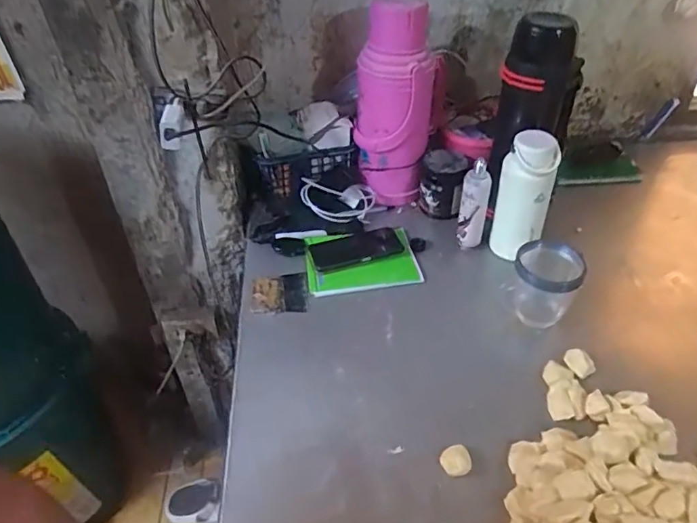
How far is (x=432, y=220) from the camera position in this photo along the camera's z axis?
109.5 centimetres

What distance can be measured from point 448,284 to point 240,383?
0.407m

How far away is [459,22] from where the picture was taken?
42.79 inches

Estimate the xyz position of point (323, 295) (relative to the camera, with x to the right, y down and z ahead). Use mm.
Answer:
(-44, 60, 927)

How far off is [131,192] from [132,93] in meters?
0.207

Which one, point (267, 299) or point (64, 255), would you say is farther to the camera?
point (64, 255)

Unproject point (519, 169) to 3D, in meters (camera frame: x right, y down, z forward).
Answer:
(0.291, -0.158, 0.874)

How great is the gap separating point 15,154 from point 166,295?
0.526m

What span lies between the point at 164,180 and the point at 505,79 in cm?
66.8

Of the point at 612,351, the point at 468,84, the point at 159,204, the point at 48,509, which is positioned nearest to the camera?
the point at 48,509

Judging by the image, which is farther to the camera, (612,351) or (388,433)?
(612,351)

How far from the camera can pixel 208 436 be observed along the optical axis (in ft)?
5.257

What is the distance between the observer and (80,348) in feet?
4.279

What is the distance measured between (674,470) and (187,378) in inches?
47.68

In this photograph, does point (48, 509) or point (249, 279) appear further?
point (249, 279)

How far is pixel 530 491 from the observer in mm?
642

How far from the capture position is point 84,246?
1528 mm

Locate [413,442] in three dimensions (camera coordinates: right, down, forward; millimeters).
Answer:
(95, 263, 764)

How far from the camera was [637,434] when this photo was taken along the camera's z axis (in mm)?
657

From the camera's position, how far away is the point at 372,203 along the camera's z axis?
3.600 feet

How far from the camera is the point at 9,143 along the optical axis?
1.291 meters

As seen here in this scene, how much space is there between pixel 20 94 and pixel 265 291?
0.787 m

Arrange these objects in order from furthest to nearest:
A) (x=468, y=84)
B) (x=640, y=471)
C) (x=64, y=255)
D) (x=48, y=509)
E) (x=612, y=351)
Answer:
(x=64, y=255) > (x=468, y=84) > (x=612, y=351) > (x=640, y=471) > (x=48, y=509)
